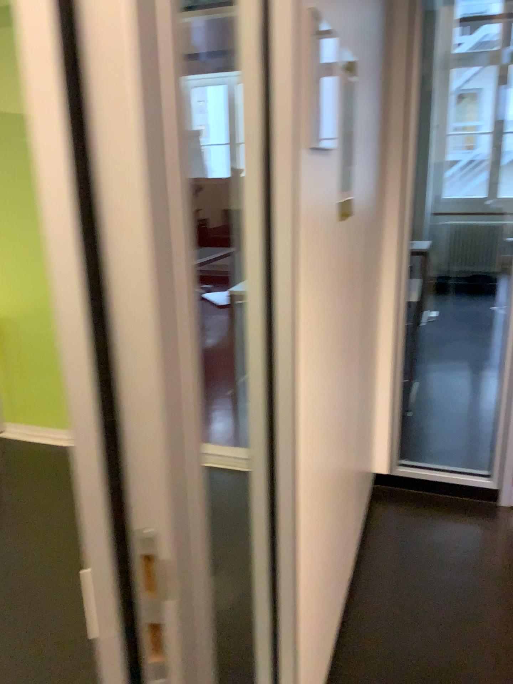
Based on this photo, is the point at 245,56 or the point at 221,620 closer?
the point at 245,56

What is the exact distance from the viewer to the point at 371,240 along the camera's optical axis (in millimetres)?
2410

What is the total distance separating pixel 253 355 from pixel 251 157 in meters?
0.35

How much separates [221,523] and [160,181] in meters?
1.85

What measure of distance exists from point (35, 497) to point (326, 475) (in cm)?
175

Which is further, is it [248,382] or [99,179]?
[248,382]

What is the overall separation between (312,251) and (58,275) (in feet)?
2.26

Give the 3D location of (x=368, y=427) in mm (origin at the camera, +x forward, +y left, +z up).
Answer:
(2629, -526, -432)

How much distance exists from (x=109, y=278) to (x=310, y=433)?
2.69 ft

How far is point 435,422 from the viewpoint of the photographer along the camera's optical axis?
11.4ft

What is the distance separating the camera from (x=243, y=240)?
93 cm

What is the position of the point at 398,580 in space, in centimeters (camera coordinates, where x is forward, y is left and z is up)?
(209, -53, -91)

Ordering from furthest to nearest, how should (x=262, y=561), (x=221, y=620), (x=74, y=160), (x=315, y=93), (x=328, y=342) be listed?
(x=221, y=620) → (x=328, y=342) → (x=262, y=561) → (x=315, y=93) → (x=74, y=160)

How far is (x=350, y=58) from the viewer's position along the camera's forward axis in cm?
158

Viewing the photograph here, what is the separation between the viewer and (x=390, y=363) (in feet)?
8.61

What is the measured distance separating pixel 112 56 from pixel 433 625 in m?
1.98

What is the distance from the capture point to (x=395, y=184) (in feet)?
7.82

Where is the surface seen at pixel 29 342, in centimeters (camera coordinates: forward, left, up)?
(316, 126, -4)

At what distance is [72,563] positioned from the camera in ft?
7.30

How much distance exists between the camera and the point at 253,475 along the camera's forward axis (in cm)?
101

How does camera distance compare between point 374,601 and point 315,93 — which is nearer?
point 315,93

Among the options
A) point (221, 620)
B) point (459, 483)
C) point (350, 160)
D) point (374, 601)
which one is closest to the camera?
point (350, 160)

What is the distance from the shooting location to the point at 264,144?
36.2 inches
